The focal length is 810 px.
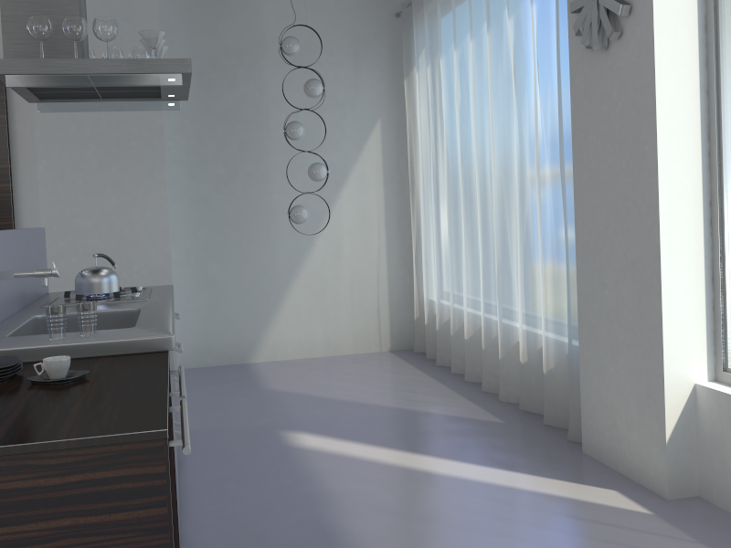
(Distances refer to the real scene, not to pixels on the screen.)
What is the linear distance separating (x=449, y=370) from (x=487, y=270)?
1.25 m

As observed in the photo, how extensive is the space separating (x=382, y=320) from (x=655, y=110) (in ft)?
14.2

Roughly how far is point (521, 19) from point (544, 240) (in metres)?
1.35

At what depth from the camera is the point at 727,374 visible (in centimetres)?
350

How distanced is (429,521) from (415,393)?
7.72 feet

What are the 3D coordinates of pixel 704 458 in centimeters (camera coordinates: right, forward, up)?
(146, 355, -79)

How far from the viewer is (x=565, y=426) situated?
470 cm

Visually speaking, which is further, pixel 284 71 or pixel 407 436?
pixel 284 71

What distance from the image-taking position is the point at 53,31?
389cm

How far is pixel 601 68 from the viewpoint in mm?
3838

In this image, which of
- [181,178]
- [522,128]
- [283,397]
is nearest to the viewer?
[522,128]

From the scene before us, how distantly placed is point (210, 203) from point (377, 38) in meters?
2.13

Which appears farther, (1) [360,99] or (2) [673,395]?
(1) [360,99]

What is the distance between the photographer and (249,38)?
7.03 m

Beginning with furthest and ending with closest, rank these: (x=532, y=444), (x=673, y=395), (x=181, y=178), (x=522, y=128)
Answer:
(x=181, y=178) → (x=522, y=128) → (x=532, y=444) → (x=673, y=395)

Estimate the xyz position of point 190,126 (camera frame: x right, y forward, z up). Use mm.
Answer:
(-1516, 6961, 1279)

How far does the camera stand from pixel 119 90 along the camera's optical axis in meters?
4.45

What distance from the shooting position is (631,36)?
3.57m

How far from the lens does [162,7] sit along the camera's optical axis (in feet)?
22.4

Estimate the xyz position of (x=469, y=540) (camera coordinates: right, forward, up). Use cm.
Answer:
(41, 324, -105)

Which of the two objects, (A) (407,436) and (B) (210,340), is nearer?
(A) (407,436)

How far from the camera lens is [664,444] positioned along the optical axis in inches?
140

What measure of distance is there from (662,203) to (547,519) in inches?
55.9
